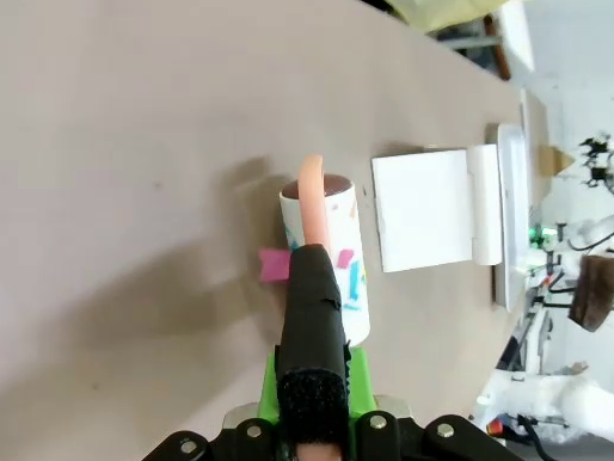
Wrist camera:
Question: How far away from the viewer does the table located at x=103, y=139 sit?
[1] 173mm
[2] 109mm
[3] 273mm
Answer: [1]

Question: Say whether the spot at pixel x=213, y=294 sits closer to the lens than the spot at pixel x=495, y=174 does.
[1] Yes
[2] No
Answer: [1]

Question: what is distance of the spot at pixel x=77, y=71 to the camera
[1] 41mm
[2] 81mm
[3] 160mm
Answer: [3]

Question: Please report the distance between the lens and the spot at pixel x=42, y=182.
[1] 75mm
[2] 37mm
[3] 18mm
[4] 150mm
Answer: [4]

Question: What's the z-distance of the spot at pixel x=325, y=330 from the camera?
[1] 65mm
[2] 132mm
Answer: [2]

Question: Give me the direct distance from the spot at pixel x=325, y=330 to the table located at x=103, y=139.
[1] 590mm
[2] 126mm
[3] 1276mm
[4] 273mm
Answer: [2]

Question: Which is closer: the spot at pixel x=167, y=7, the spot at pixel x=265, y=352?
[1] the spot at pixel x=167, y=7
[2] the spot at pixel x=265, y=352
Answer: [1]

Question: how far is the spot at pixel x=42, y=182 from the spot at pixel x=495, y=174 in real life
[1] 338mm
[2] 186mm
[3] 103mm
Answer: [1]

